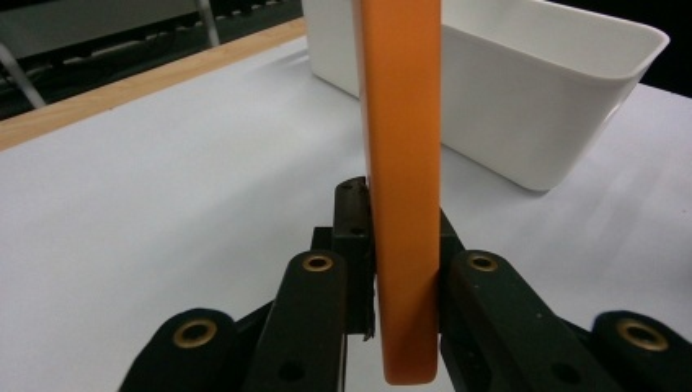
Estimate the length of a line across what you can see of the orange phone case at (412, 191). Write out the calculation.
Physical span: about 1.4 cm
Edge pixels: (371, 191), (438, 191)
Apparent span = 438 - 371 = 67 px
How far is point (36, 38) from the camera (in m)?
1.258
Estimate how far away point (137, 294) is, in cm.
20.1
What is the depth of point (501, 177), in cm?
26.8
